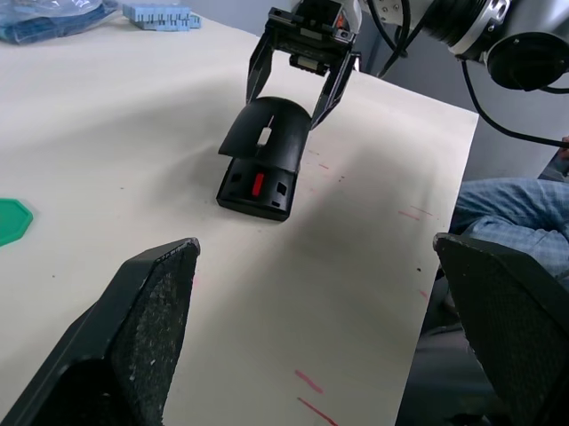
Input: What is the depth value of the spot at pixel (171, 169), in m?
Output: 0.295 m.
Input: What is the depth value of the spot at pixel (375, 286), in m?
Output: 0.232 m.
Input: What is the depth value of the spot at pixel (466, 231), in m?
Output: 0.931 m.
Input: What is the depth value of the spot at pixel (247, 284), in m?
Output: 0.209 m.
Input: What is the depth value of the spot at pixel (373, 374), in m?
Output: 0.179 m.
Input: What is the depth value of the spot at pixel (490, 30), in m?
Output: 0.310 m.
